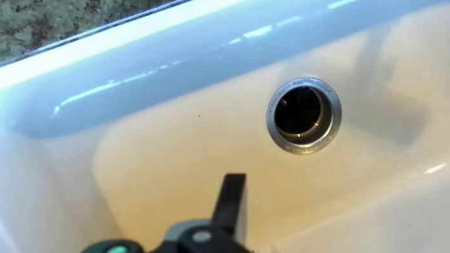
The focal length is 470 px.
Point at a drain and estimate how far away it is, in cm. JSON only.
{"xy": [303, 115], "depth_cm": 69.5}
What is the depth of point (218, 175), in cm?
67.9
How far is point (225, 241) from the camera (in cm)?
11.5
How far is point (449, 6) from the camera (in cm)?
67.7
